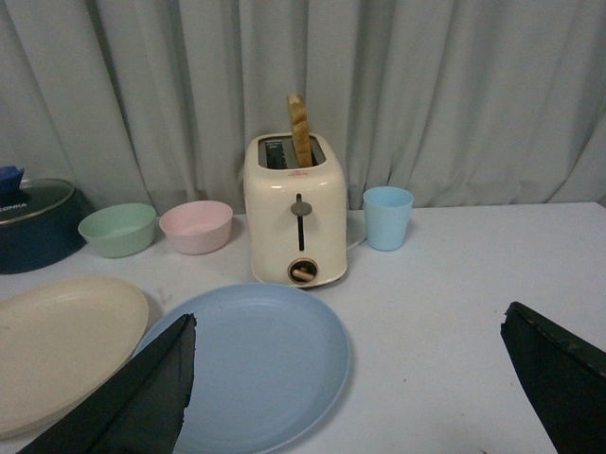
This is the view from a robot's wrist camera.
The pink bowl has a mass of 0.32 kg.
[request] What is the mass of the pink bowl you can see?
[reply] The pink bowl has a mass of 0.32 kg.
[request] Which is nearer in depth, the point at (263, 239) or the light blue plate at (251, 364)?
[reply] light blue plate at (251, 364)
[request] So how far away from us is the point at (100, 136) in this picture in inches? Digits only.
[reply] 24.1
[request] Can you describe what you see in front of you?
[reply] I see a white tabletop with tableware and a small kitchen appliance on it, in front of a pale grey curtain. There are plates in the foreground, with small bowls, a cup, a dark pot and a toaster behind them. The dark fingers of my gripper show at the left and right edges.
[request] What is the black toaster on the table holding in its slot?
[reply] The toaster is cream, not black; it holds a piece of bread.
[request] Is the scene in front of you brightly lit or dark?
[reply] It is brightly and fairly evenly lit.
